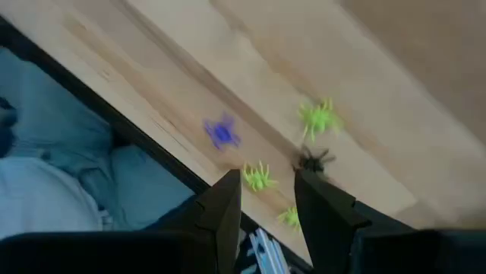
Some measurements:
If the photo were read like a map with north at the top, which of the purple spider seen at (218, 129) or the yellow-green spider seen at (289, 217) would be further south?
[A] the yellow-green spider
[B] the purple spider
[A]
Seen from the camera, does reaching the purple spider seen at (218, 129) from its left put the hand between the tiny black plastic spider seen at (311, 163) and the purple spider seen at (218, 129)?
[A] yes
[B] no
[B]
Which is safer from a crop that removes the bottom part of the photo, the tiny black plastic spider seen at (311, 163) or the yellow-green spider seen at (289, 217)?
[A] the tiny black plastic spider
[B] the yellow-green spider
[A]
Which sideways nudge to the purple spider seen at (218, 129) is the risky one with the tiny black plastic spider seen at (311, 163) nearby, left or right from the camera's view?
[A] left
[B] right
[B]
